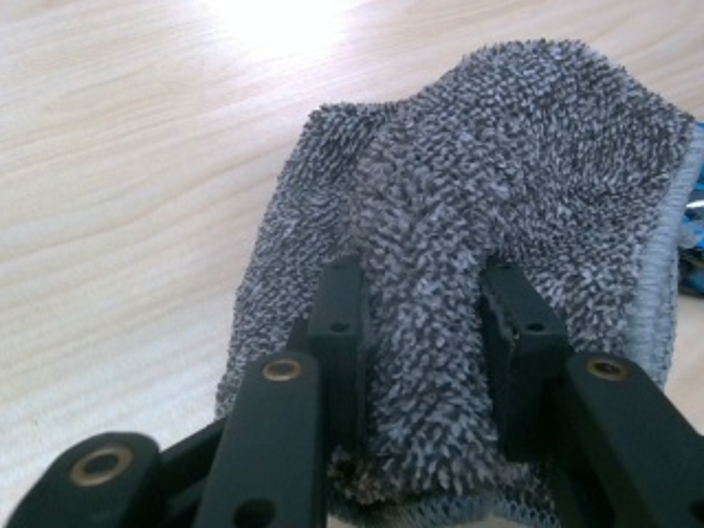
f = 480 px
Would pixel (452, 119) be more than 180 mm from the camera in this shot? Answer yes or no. No.
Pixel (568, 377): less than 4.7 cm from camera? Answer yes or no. No.
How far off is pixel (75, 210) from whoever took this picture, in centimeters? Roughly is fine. 17
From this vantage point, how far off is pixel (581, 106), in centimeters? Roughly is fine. 9
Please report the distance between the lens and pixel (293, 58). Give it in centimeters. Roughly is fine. 21
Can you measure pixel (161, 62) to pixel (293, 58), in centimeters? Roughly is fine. 6
